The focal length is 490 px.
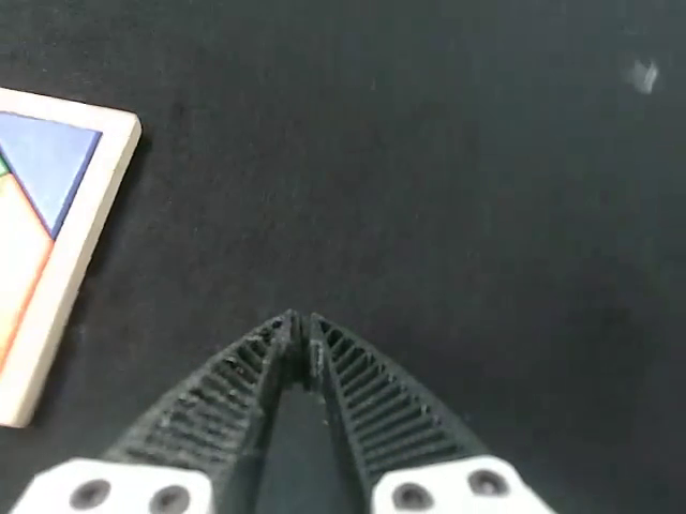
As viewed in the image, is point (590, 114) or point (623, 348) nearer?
point (623, 348)

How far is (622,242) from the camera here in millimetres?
205

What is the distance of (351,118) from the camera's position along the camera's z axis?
220mm

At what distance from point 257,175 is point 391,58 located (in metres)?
0.087

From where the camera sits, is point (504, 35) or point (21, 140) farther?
point (504, 35)

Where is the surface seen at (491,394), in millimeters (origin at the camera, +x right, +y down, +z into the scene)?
(57, 54, 181)

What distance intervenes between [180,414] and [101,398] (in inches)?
4.12

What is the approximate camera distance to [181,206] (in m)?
0.202

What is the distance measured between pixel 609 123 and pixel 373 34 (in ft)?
0.383

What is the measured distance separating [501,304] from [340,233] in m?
0.070

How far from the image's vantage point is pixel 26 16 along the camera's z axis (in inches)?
8.94

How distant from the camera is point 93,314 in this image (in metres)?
0.186

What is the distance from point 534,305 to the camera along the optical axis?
19.4cm

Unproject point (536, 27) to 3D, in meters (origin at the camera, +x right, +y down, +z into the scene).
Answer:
(0.098, -0.110, 0.241)

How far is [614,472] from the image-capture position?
175 mm

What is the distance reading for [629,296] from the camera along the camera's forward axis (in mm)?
198

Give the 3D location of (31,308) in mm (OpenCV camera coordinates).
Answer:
(-111, 22, 179)

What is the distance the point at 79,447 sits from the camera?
171mm

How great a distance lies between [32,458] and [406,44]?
230 mm
